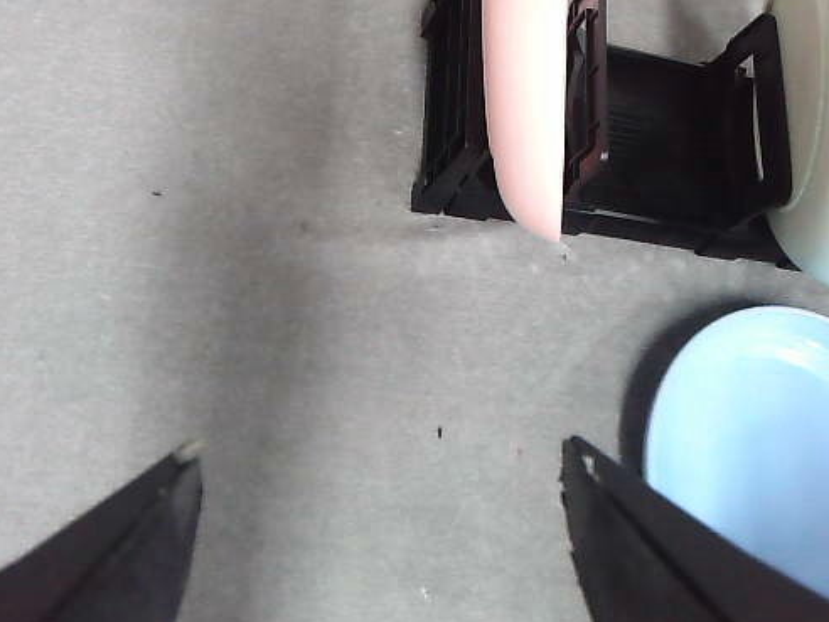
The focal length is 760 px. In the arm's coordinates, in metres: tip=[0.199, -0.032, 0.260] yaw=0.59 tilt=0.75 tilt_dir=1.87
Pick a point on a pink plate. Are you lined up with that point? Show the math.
Pink plate: at (526, 44)
Where the gripper would land, going straight down: (251, 530)
Offset right in the picture: about 0.069 m
Offset up in the picture: about 0.148 m
Picture right, in the arm's axes = (cos(yaw), sin(yaw)) = (cos(0.59), sin(0.59)) = (0.831, 0.556)
Picture up, in the arm's axes = (-sin(yaw), cos(yaw)) = (-0.556, 0.831)
Move = offset right * picture right + offset up * picture up = 0.069 * (0.831, 0.556) + 0.148 * (-0.556, 0.831) = (-0.025, 0.161) m
New position = tip + move = (0.199, -0.032) + (-0.025, 0.161) = (0.174, 0.129) m
Length of the move = sqrt((-0.025)^2 + 0.161^2) = 0.163 m
Lined up (within 0.02 m)? 0.163 >= 0.02, so no
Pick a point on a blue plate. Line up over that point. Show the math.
Blue plate: at (784, 450)
Where the gripper would land, going straight down: (251, 530)
Offset right in the picture: about 0.283 m
Offset up in the picture: about 0.042 m
Picture right, in the arm's axes = (cos(yaw), sin(yaw)) = (cos(0.59), sin(0.59)) = (0.831, 0.556)
Picture up, in the arm's axes = (-sin(yaw), cos(yaw)) = (-0.556, 0.831)
Move = offset right * picture right + offset up * picture up = 0.283 * (0.831, 0.556) + 0.042 * (-0.556, 0.831) = (0.212, 0.192) m
New position = tip + move = (0.199, -0.032) + (0.212, 0.192) = (0.411, 0.160) m
Length of the move = sqrt(0.212^2 + 0.192^2) = 0.286 m
Already lined up (within 0.02 m)? 0.286 >= 0.02, so no
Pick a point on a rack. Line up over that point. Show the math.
Rack: at (657, 128)
Where the gripper would land, going straight down: (251, 530)
Offset right in the picture: about 0.223 m
Offset up in the picture: about 0.223 m
Picture right, in the arm's axes = (cos(yaw), sin(yaw)) = (cos(0.59), sin(0.59)) = (0.831, 0.556)
Picture up, in the arm's axes = (-sin(yaw), cos(yaw)) = (-0.556, 0.831)
Move = offset right * picture right + offset up * picture up = 0.223 * (0.831, 0.556) + 0.223 * (-0.556, 0.831) = (0.061, 0.309) m
New position = tip + move = (0.199, -0.032) + (0.061, 0.309) = (0.260, 0.277) m
Length of the move = sqrt(0.061^2 + 0.309^2) = 0.315 m
Already lined up (within 0.02 m)? 0.315 >= 0.02, so no
